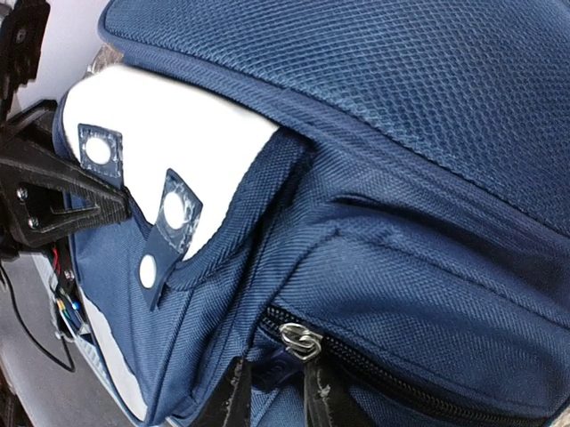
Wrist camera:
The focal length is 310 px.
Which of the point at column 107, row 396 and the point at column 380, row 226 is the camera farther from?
The point at column 107, row 396.

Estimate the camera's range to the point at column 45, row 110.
13.9 centimeters.

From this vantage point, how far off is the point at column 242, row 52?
8.2 centimeters.

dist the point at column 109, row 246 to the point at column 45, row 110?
9.4 centimeters.

